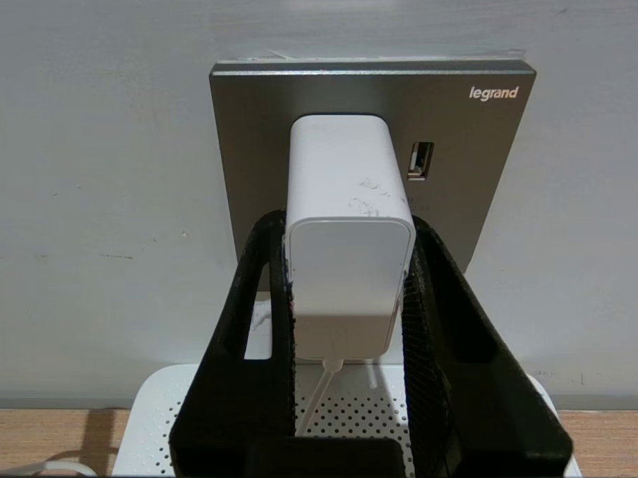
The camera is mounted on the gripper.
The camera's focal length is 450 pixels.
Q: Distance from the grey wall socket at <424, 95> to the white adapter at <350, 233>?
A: 4.6 cm
